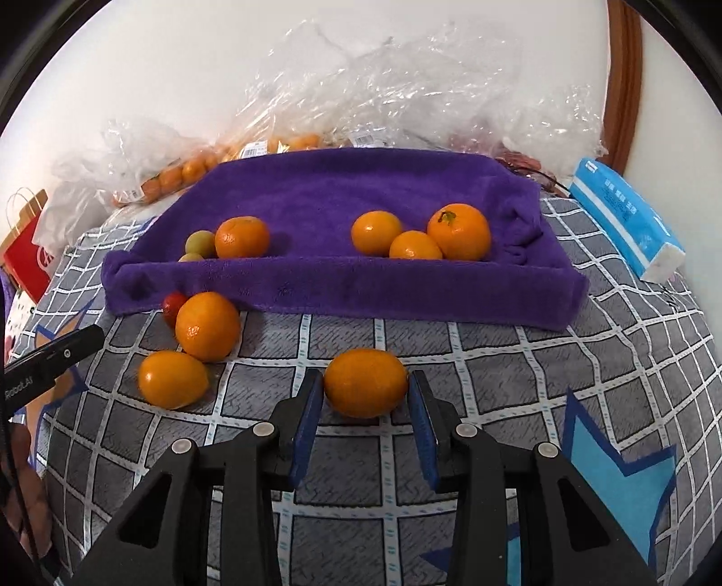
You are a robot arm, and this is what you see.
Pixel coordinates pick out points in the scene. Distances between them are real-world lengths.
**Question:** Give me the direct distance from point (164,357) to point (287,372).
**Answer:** 68 millimeters

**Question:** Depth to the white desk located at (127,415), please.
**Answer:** This image doesn't seem to have a white desk in it.

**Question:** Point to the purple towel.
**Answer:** (342,288)

